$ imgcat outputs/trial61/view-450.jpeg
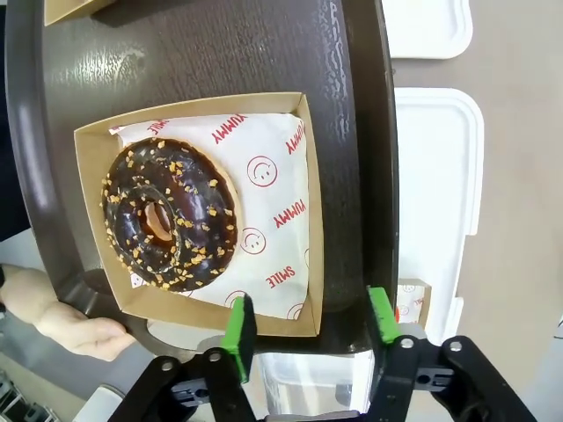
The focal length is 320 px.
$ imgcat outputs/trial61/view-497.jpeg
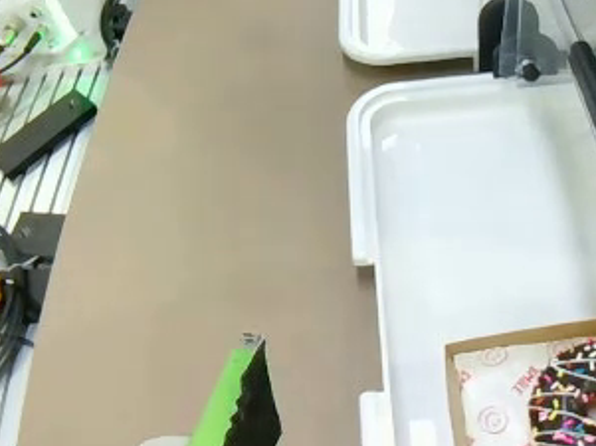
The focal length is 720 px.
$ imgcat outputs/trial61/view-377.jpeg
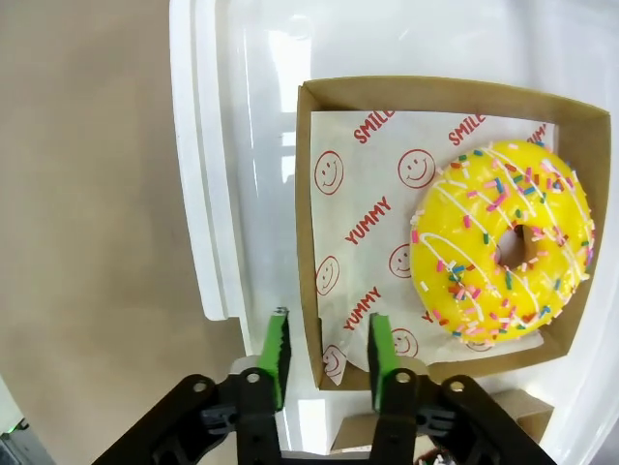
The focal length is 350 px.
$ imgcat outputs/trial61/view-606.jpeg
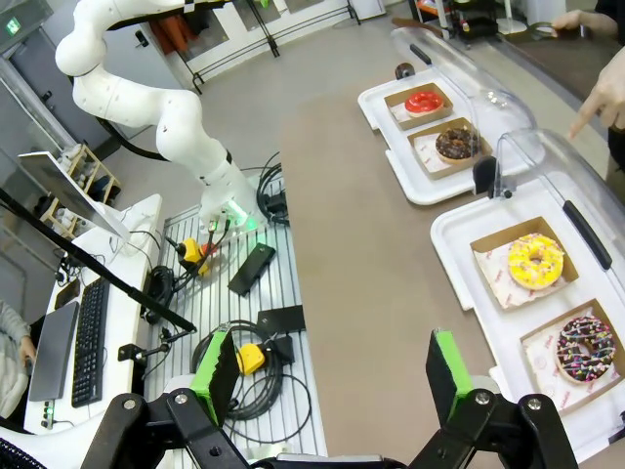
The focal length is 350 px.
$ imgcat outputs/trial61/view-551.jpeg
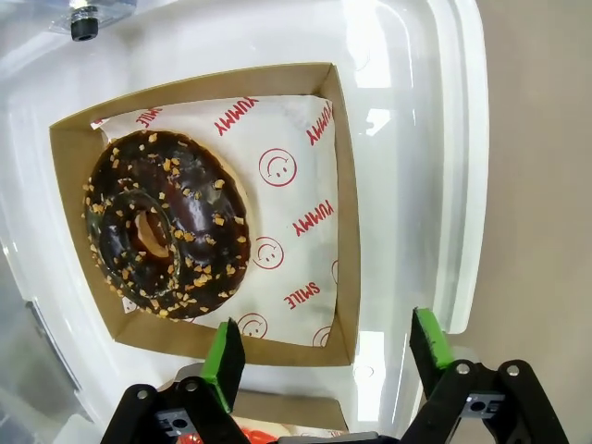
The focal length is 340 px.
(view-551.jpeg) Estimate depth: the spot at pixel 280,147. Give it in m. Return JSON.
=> {"value_m": 0.145}
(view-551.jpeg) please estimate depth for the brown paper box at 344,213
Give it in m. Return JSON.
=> {"value_m": 0.147}
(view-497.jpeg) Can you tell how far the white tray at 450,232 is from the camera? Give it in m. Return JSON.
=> {"value_m": 0.513}
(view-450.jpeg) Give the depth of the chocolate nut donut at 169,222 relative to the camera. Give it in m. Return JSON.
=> {"value_m": 0.164}
